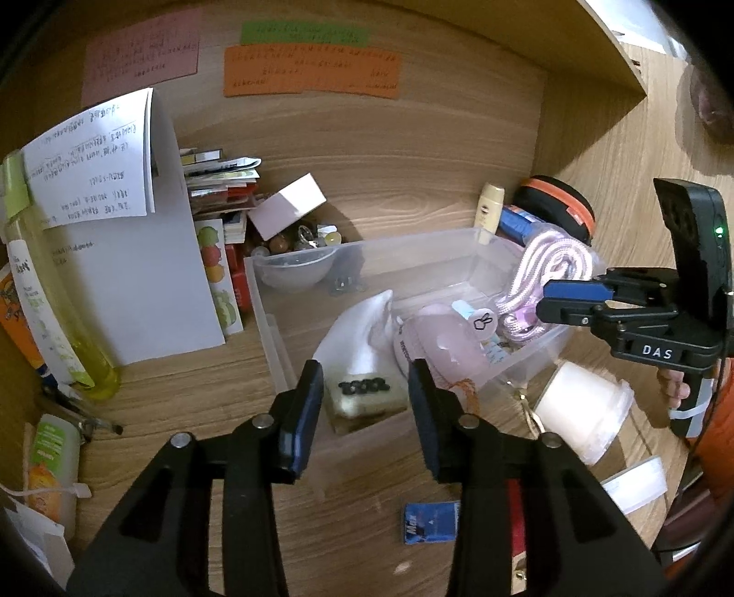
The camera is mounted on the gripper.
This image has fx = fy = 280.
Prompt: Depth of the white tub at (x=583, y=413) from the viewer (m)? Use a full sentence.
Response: Measured from the camera, the white tub at (x=583, y=413) is 0.135 m away.

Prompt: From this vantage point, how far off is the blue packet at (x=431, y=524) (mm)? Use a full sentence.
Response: The blue packet at (x=431, y=524) has a depth from the camera of 120 mm.

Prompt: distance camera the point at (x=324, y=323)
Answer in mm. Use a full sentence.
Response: From the viewpoint of this photo, the point at (x=324, y=323) is 264 mm away.

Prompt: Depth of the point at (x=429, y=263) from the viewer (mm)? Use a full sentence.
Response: The point at (x=429, y=263) appears at a camera distance of 291 mm.

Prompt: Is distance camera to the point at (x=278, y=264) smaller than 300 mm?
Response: Yes

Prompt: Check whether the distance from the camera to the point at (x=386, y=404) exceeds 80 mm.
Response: Yes

